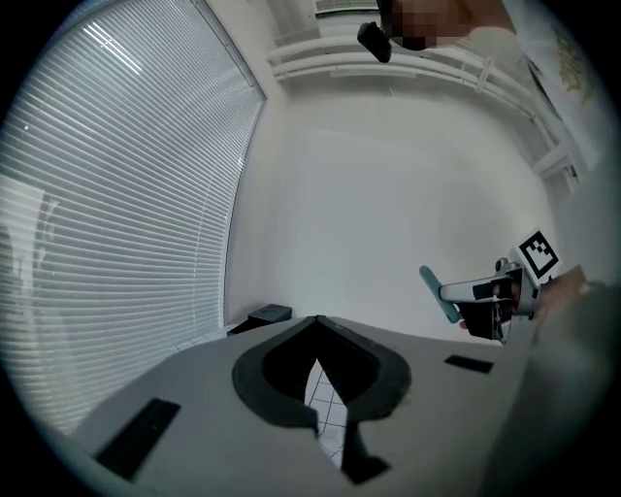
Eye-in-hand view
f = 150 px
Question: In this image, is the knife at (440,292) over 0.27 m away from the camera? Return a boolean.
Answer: false

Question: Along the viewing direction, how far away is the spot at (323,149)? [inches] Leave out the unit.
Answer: 36.5

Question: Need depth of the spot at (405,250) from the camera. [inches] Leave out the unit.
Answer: 28.7

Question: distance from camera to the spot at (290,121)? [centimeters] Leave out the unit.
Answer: 104.7

